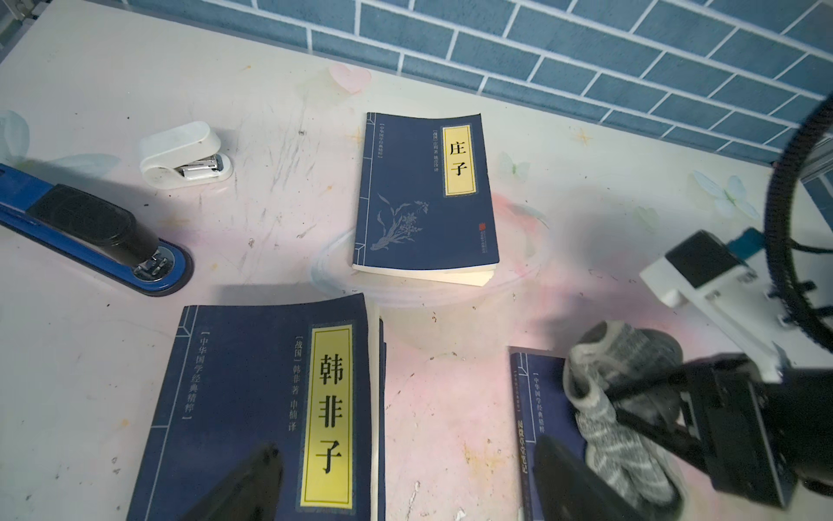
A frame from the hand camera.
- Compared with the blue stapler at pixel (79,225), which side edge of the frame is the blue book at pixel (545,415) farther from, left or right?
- Left
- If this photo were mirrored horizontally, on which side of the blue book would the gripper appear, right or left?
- Right
